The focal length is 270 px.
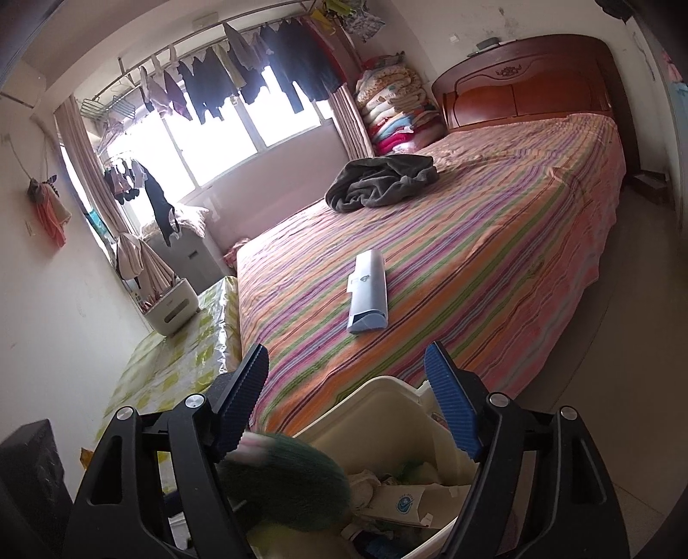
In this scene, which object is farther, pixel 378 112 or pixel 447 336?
pixel 378 112

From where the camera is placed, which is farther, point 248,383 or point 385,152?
point 385,152

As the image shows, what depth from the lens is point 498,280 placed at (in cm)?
35.5

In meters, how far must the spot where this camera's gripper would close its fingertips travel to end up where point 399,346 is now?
0.19

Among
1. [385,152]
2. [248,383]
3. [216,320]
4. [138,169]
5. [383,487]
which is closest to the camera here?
[248,383]

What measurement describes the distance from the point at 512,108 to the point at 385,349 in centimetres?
200.9

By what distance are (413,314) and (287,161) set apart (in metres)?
2.69

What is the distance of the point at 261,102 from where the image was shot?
7.427 feet

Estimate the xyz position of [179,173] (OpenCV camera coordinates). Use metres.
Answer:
(-1.693, -1.109, 2.148)

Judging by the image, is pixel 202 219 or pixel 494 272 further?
pixel 202 219

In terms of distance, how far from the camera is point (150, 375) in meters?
0.56

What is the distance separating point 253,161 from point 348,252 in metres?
2.40

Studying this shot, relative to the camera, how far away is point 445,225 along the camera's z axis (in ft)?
1.56

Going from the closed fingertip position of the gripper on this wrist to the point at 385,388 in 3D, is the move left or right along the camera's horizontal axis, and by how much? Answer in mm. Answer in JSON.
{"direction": "right", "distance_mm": 39}

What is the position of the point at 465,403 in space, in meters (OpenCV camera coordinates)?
(0.039, 0.040, 0.074)

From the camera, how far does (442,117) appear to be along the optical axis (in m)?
2.04

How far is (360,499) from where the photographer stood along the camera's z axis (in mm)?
224

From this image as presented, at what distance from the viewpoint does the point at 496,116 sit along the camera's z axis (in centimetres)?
145.5

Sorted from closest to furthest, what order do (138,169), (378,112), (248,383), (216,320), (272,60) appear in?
(248,383)
(216,320)
(138,169)
(272,60)
(378,112)

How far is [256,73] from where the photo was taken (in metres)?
1.59

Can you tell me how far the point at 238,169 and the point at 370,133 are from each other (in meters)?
1.43

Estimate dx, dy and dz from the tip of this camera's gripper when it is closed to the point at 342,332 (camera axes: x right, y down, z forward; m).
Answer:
(-0.006, 0.031, 0.220)

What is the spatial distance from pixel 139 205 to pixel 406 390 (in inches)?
102.73

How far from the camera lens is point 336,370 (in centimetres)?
29.0

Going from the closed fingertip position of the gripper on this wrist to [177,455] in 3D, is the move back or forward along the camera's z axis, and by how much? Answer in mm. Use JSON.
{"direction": "back", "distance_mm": 82}

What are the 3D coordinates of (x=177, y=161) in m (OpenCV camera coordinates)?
(-1.721, -1.227, 2.105)

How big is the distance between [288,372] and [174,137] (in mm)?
2860
